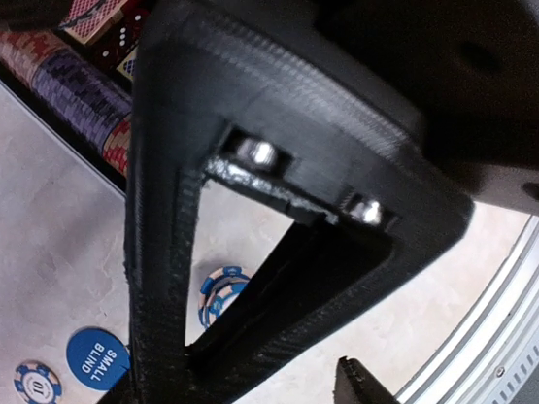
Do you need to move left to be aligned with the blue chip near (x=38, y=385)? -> Yes
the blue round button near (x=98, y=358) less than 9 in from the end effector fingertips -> Yes
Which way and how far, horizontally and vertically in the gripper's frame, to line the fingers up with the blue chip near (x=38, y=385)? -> Left by 6.1 in, down by 4.9 in
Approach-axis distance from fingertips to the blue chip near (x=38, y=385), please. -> Around 2.5 in
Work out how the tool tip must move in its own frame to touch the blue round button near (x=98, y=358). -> Left by 3.9 in, down by 3.9 in, forward by 3.2 in
